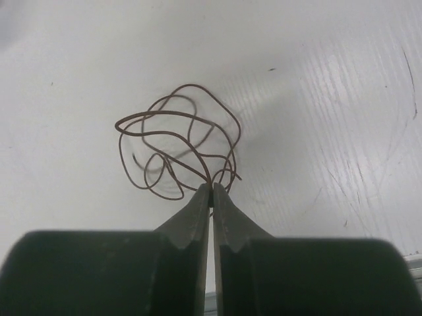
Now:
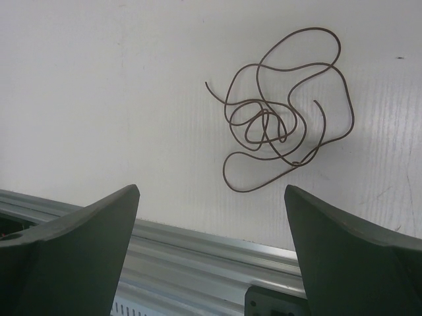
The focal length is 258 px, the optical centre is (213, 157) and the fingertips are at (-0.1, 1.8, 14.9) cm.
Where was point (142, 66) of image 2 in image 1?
[43, 161]
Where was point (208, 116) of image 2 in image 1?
[118, 190]
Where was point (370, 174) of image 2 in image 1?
[298, 182]
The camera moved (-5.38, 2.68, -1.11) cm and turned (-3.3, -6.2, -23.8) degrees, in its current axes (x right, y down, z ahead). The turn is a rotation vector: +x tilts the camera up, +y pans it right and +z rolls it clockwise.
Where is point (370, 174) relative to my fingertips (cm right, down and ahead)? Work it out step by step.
In image 1: (298, 182)
Lens distortion: small
With the camera's turn undone = (298, 182) rotated by (3.3, 6.2, 23.8) degrees = (313, 207)
Parallax in x = 313 − 370 = -57 px
Pixels from centre = 313 − 213 = 100 px
Depth = (focal length × move right − pixels from centre × move ahead) ÷ parallax = (258 × (-5.38) − 100 × (-1.11)) ÷ (-57) = (-1388.04 − (-111)) ÷ (-57) = -1277.04 ÷ (-57) = 22.4 cm
Right of the camera = (x − centre x) × depth ÷ focal length = (370 − 213) × 22.4 ÷ 258 = 13.6 cm
Down from the camera = (y − centre y) × depth ÷ focal length = (174 − 157) × 22.4 ÷ 258 = 1.5 cm
Offset = (right, down, depth) − fingertips = (13.6, 1.5, 22.4) − (-0.1, 1.8, 14.9) = (13.7, -0.3, 7.5) cm
Would closing now pinch that exact spot? no
